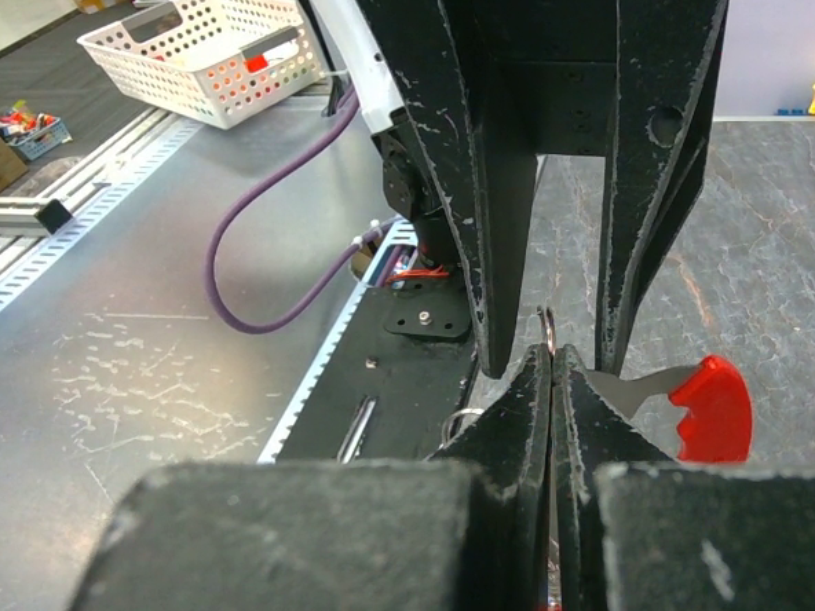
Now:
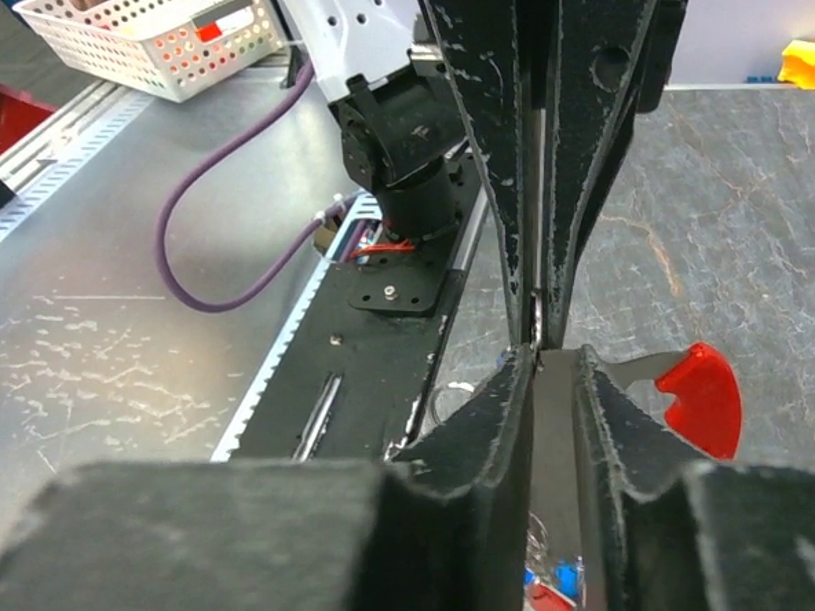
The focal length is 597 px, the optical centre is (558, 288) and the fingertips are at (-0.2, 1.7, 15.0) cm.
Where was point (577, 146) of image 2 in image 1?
[633, 197]
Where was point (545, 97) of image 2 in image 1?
[605, 150]
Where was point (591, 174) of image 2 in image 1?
[646, 223]
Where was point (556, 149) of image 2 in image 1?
[614, 199]
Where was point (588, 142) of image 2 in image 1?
[643, 193]
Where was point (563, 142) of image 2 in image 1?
[620, 192]
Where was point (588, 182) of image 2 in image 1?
[644, 231]
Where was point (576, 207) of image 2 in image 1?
[631, 253]
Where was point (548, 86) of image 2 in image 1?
[607, 140]
